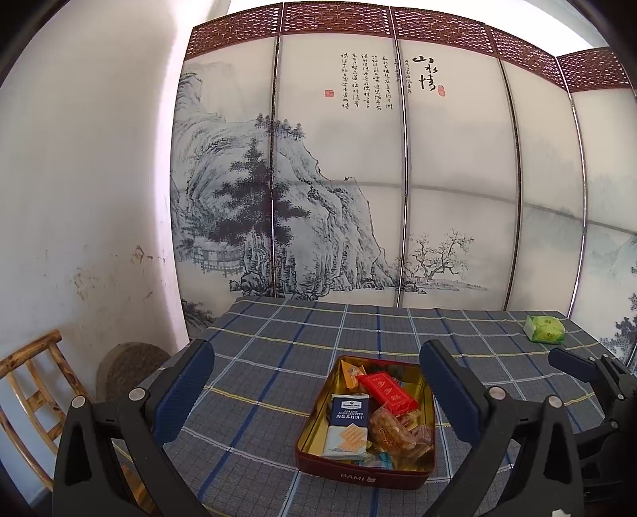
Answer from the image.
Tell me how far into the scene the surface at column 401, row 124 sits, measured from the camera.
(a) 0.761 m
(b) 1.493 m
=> (a)
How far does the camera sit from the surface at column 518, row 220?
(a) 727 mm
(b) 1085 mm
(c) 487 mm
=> (a)
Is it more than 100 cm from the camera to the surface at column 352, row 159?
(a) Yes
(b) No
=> (b)
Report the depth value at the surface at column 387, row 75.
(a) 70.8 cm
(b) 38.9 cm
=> (a)
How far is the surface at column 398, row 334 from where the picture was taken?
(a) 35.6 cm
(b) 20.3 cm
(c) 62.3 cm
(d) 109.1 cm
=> (c)
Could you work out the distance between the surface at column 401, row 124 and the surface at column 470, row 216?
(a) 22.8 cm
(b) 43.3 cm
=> (b)
